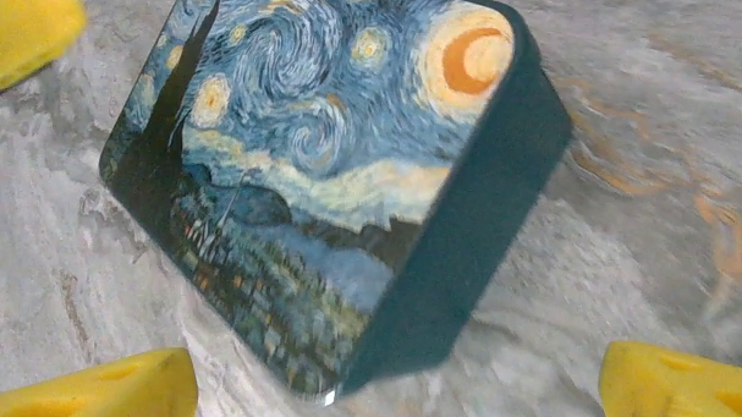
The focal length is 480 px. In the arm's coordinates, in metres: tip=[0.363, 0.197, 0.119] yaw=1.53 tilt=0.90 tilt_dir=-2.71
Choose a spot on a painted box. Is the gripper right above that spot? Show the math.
Painted box: pixel (340, 135)
Where the gripper would land: (536, 354)
Error right in the image ~ -0.034 m
Error up in the image ~ 0.067 m
Image right, in the arm's axes = (cos(yaw), sin(yaw)) = (cos(1.53), sin(1.53)) = (0.041, 0.999)
Image up, in the arm's axes = (-sin(yaw), cos(yaw)) = (-0.999, 0.041)
Move = error right * image right + error up * image up = -0.034 * (0.041, 0.999) + 0.067 * (-0.999, 0.041) = (-0.068, -0.031) m
New position = tip + move = (0.363, 0.197) + (-0.068, -0.031) = (0.295, 0.166) m
Distance to move = sqrt((-0.068)**2 + (-0.031)**2) = 0.075 m
Lined up (within 0.02 m)? 0.075 >= 0.02, so no
